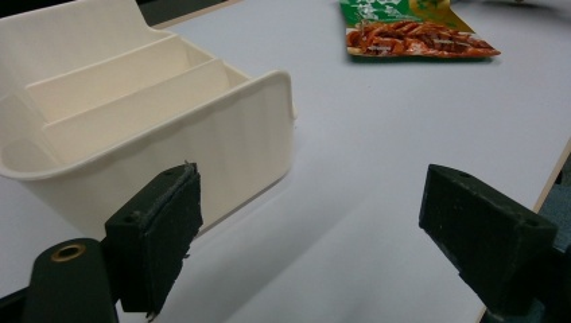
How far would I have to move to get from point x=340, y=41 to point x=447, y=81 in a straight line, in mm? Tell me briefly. Estimated: 146 mm.
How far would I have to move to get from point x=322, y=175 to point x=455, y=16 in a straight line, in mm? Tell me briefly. Estimated: 331 mm.
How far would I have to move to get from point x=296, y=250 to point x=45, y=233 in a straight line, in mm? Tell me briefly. Estimated: 174 mm.
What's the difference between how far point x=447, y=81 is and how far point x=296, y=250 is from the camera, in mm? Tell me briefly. It's 119 mm farther away.
